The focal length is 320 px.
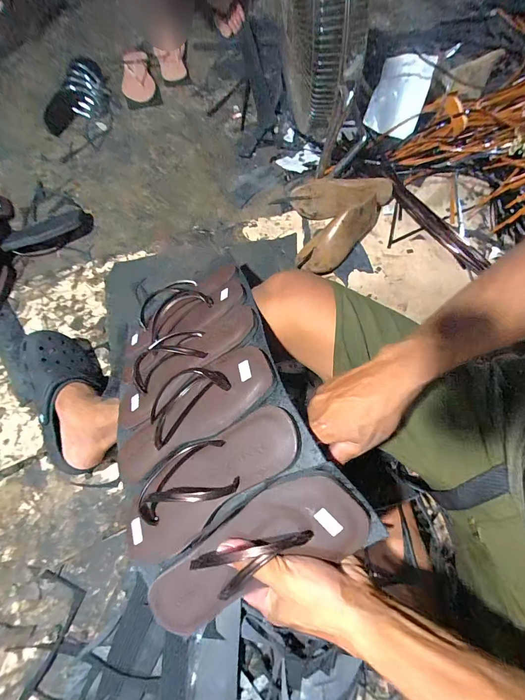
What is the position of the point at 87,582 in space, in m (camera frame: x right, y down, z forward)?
(-0.274, 0.365, 0.497)

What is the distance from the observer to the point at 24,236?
73.9 centimetres

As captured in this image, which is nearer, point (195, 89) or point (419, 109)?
point (419, 109)

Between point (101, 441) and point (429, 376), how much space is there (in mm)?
467

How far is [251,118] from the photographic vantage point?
0.874 m

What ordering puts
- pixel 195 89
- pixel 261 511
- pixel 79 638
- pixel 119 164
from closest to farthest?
1. pixel 261 511
2. pixel 79 638
3. pixel 119 164
4. pixel 195 89

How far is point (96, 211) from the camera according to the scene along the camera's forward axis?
30.09 inches

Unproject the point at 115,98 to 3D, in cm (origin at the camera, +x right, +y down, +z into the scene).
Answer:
(-43.5, -74.4, 93.9)

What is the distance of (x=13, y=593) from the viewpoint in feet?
1.613

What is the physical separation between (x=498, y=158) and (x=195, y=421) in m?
0.869

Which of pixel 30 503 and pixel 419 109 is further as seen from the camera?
pixel 419 109

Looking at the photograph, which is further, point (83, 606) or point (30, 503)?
point (30, 503)

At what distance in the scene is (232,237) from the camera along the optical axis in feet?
2.310

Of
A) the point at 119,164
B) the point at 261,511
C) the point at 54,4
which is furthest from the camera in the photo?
the point at 54,4

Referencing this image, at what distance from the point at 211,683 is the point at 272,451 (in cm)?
38.7

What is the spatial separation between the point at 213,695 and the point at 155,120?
1243 millimetres

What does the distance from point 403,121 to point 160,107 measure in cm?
67.7

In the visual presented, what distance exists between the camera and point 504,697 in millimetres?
212

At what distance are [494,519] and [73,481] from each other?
2.020 ft

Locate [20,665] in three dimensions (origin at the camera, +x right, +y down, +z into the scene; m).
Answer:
(-0.351, 0.457, 0.460)

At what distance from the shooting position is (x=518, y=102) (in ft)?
2.531

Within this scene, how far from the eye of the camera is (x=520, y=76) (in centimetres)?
80.3

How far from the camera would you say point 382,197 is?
700 mm
